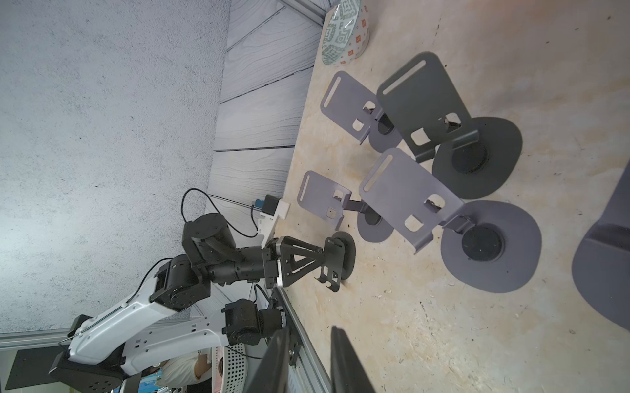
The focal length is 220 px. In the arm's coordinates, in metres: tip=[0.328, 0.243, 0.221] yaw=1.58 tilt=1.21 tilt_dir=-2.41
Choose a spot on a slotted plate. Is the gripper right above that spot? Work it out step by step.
Slotted plate: at (397, 191)
Spot straight below the gripper: (517, 312)
Gap right in the picture: about -0.035 m
Gap up in the picture: about 0.098 m
Picture right, in the arm's axes = (cos(yaw), sin(yaw)) = (cos(1.58), sin(1.58)) = (-0.009, 1.000)
Picture up, in the arm's axes = (-sin(yaw), cos(yaw)) = (-1.000, -0.009)
Move = gap right * picture right + gap up * picture up = -0.035 * (-0.009, 1.000) + 0.098 * (-1.000, -0.009) = (-0.098, -0.036) m
Target = tip + move = (0.328, 0.243) + (-0.098, -0.036) = (0.230, 0.207) m
Length of the move = sqrt((-0.098)^2 + (-0.036)^2) = 0.104 m
Lined up (within 0.02 m)? 0.104 >= 0.02, so no
